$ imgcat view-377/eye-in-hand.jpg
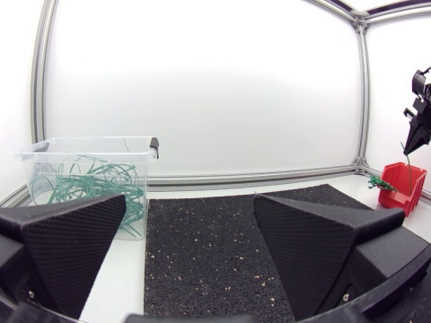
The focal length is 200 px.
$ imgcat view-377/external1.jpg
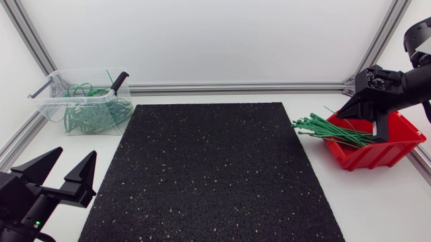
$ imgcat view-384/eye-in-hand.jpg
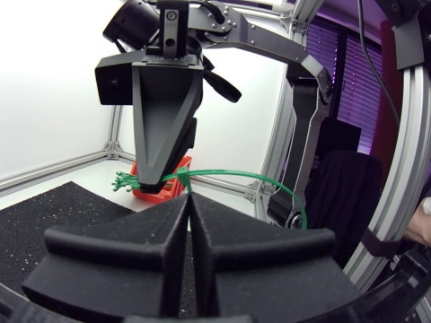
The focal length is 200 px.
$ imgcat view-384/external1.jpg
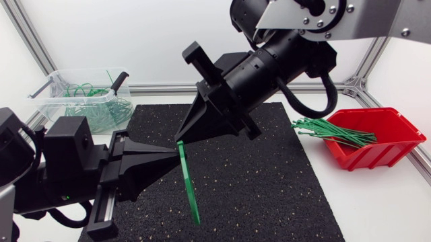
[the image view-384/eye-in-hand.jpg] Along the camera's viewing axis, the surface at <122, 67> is 0.150 m out.
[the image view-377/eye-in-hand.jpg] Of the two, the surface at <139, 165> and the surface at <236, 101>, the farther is the surface at <236, 101>.
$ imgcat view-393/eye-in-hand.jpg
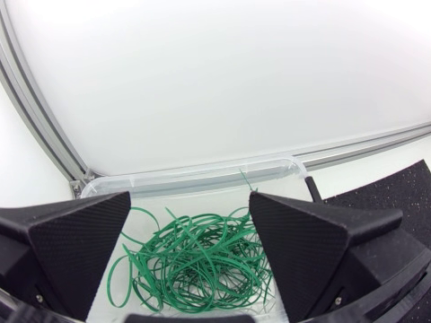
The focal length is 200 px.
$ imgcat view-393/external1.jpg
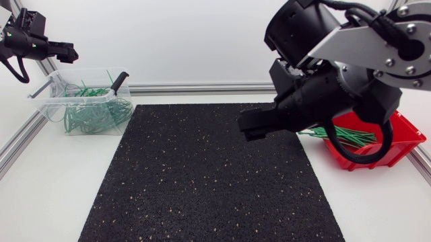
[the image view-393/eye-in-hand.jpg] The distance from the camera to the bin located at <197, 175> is 0.245 m.
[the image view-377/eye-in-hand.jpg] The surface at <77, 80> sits 0.473 m from the camera.
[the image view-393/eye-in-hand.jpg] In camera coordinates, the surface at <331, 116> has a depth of 0.382 m.
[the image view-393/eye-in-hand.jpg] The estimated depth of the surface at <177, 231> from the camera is 0.278 m.
